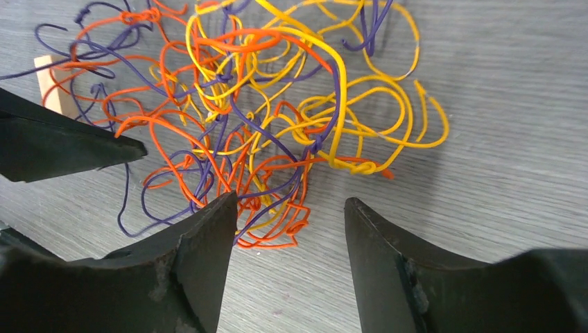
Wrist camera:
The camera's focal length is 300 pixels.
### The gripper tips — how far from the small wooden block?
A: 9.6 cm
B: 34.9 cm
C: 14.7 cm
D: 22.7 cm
D

